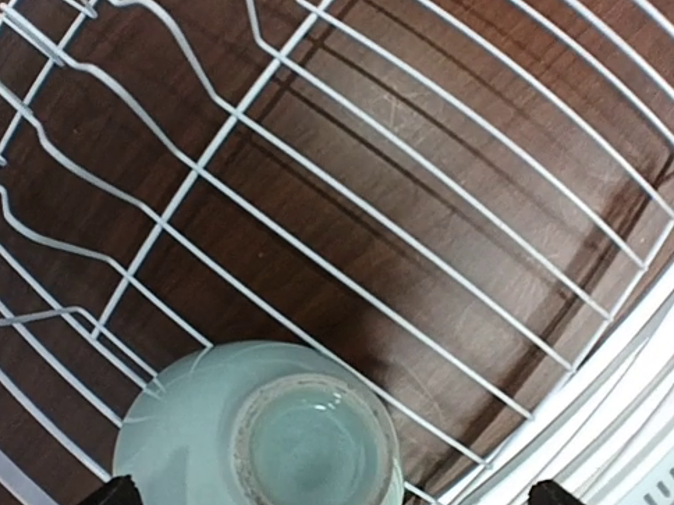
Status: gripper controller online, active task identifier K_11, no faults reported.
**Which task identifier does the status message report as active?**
K_11

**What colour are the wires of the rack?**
White.

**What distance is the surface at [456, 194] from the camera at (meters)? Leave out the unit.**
0.215

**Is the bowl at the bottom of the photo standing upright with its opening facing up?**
No, the bowl is upside down, with its base facing up.

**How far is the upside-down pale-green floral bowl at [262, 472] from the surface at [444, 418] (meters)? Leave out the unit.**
0.128

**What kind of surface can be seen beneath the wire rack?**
A dark brown, wood-like surface lies beneath the rack.

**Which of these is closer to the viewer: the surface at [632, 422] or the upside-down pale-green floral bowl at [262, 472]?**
upside-down pale-green floral bowl at [262, 472]

